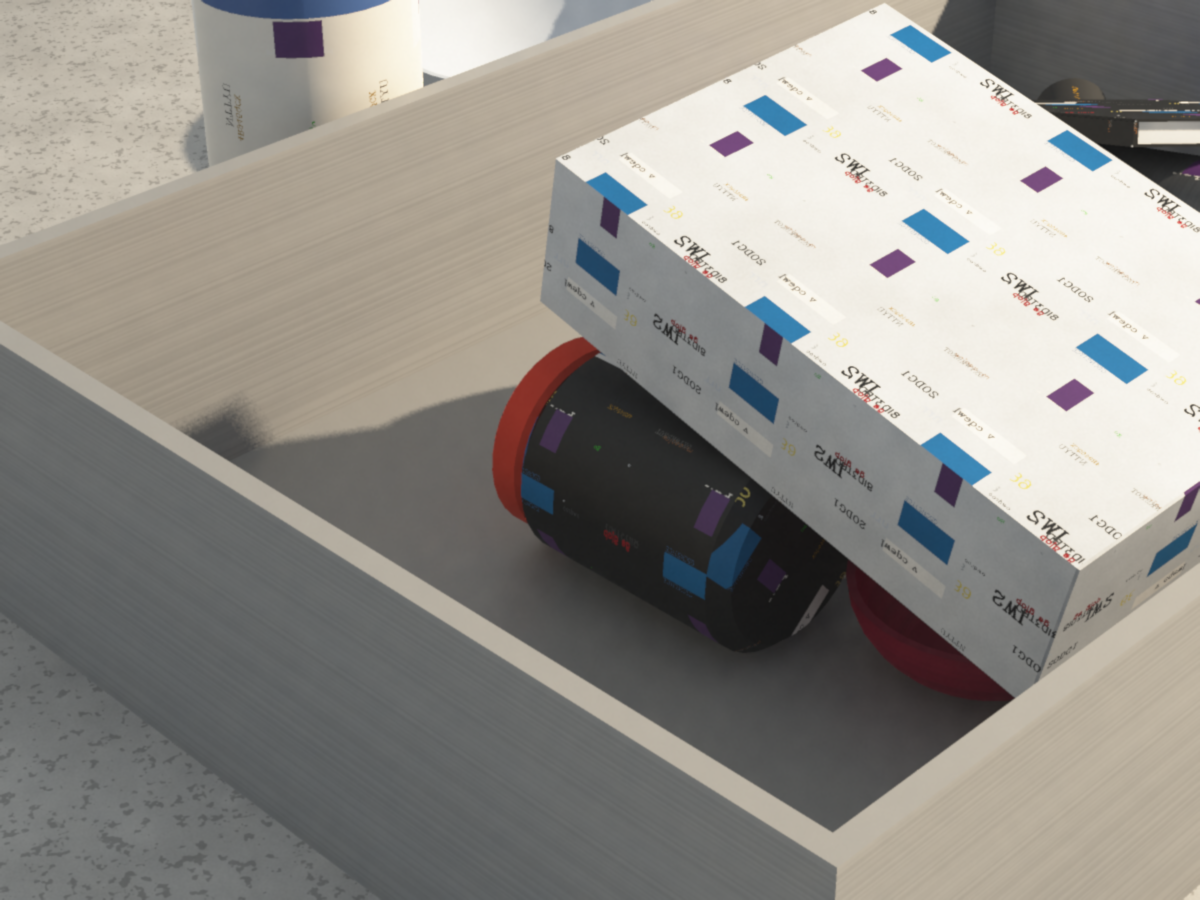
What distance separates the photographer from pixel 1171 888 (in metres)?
0.665

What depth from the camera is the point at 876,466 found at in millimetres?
675

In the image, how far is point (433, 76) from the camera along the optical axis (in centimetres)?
104.9

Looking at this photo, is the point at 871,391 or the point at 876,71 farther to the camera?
the point at 876,71

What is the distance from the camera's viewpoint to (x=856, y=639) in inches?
30.69

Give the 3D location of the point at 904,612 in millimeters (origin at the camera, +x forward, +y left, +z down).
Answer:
(781, -104, 55)

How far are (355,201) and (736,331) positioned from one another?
0.754 ft

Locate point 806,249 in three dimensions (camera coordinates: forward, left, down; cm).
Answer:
(71.2, -6.4, -6.2)

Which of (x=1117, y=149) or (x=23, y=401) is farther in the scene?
(x=1117, y=149)

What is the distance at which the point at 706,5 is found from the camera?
3.211 feet

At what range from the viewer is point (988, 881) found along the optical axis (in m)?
0.573

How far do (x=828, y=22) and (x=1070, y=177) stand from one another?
0.315m

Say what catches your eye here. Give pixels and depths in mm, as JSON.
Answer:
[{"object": "jar", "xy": [655, 504], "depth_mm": 744}]

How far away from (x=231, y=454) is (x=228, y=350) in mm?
44

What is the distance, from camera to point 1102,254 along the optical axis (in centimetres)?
72.5

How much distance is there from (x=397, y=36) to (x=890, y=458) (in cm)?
31.2

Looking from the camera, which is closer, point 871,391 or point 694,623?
point 871,391

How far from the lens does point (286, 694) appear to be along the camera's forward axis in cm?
67.0
